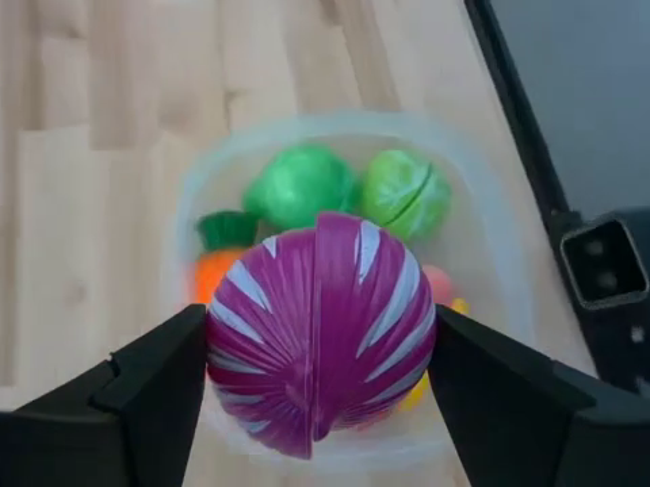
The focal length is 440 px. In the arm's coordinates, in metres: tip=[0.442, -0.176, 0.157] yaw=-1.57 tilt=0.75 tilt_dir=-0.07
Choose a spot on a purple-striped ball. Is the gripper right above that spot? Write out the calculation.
Purple-striped ball: at (320, 332)
Where the gripper would land: (315, 323)
Offset right in the image ≈ -0.002 m
Offset up in the image ≈ -0.006 m
Image right, in the arm's axes = (cos(yaw), sin(yaw)) = (cos(-1.57), sin(-1.57)) = (0.001, -1.000)
Image up, in the arm's axes = (-sin(yaw), cos(yaw)) = (1.000, 0.001)
Move = offset right × image right + offset up × image up = -0.002 × (0.001, -1.000) + (-0.006) × (1.000, 0.001) = (-0.006, 0.002) m
Target = tip + move = (0.442, -0.176) + (-0.006, 0.002) = (0.436, -0.174) m
Length of the move = √((-0.006)² + 0.002²) = 0.006 m
Lined up (within 0.02 m)? 0.006 < 0.02, so yes
